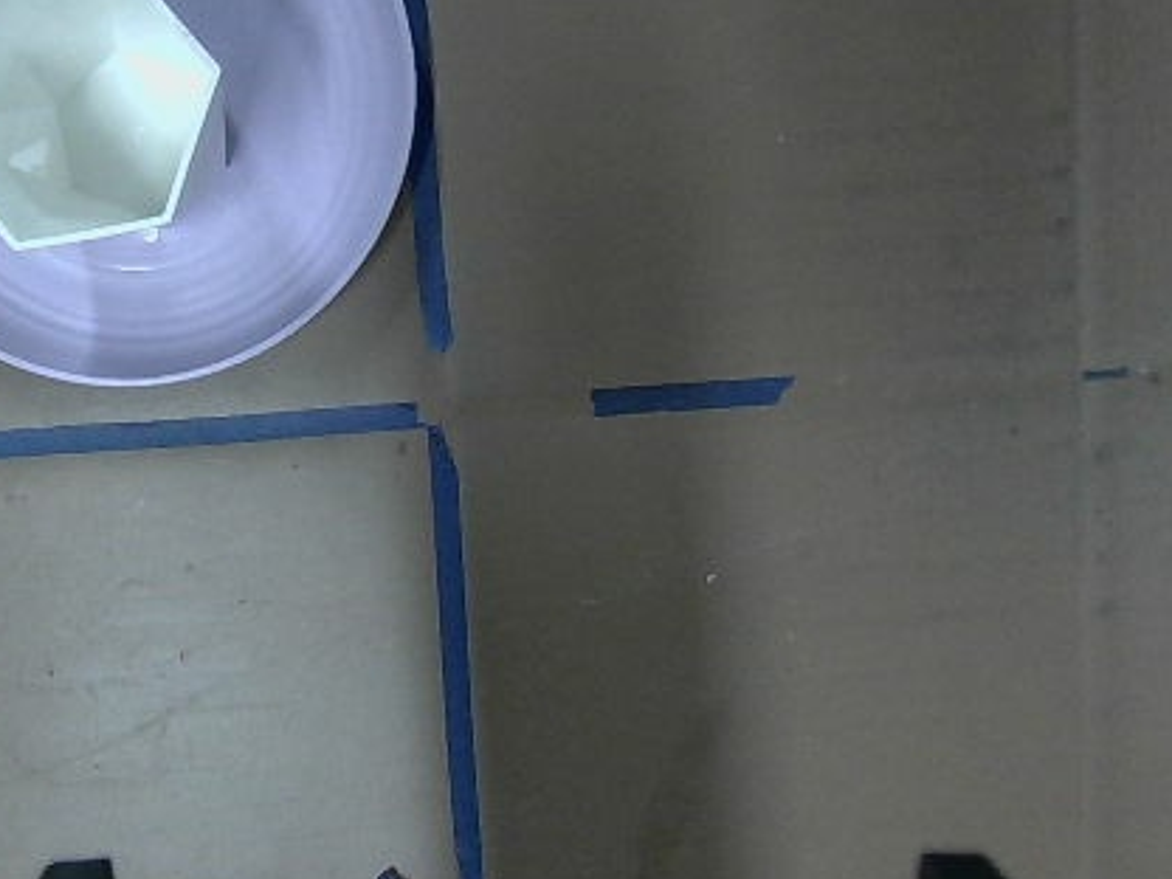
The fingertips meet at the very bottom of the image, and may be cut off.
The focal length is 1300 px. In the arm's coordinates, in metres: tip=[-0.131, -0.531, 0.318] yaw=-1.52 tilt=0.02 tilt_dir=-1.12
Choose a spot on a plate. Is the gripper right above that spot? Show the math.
Plate: at (316, 240)
Where the gripper would land: (442, 471)
Offset right in the picture ≈ -0.044 m
Offset up in the picture ≈ 0.084 m
Picture right, in the arm's axes = (cos(yaw), sin(yaw)) = (cos(-1.52), sin(-1.52)) = (0.051, -0.999)
Picture up, in the arm's axes = (-sin(yaw), cos(yaw)) = (0.999, 0.051)
Move = offset right × picture right + offset up × picture up = -0.044 × (0.051, -0.999) + 0.084 × (0.999, 0.051) = (0.082, 0.048) m
Target = tip + move = (-0.131, -0.531) + (0.082, 0.048) = (-0.049, -0.483) m
Distance to move = √(0.082² + 0.048²) = 0.095 m
Lined up (within 0.02 m)? 0.095 ≥ 0.02, so no
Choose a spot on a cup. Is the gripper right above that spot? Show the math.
Cup: at (63, 102)
Where the gripper would land: (442, 471)
Offset right in the picture ≈ -0.130 m
Offset up in the picture ≈ 0.132 m
Picture right, in the arm's axes = (cos(yaw), sin(yaw)) = (cos(-1.52), sin(-1.52)) = (0.051, -0.999)
Picture up, in the arm's axes = (-sin(yaw), cos(yaw)) = (0.999, 0.051)
Move = offset right × picture right + offset up × picture up = -0.130 × (0.051, -0.999) + 0.132 × (0.999, 0.051) = (0.125, 0.137) m
Target = tip + move = (-0.131, -0.531) + (0.125, 0.137) = (-0.006, -0.394) m
Distance to move = √(0.125² + 0.137²) = 0.185 m
Lined up (within 0.02 m)? 0.185 ≥ 0.02, so no
